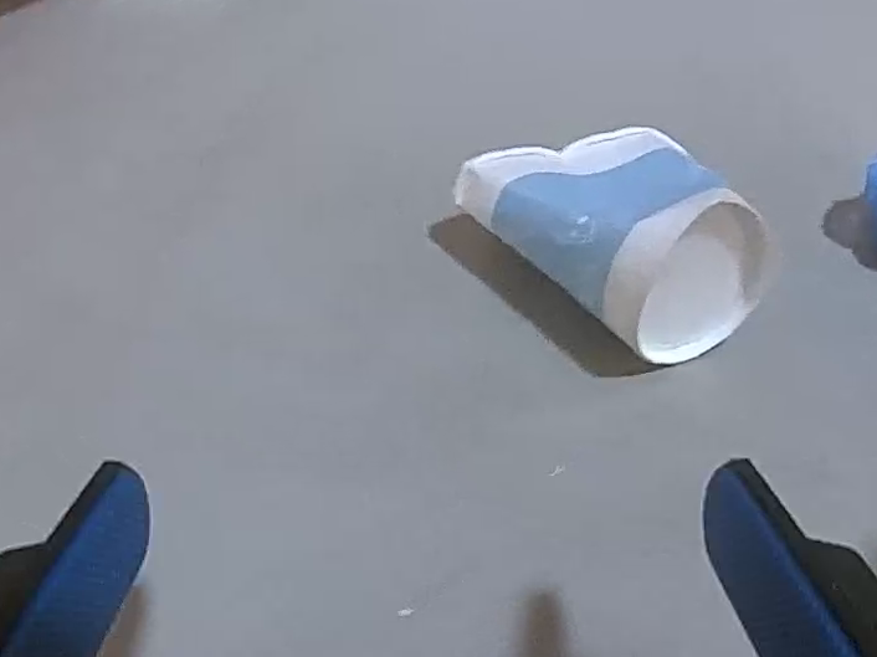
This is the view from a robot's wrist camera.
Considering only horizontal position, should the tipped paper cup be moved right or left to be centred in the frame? left
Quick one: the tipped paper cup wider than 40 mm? Yes
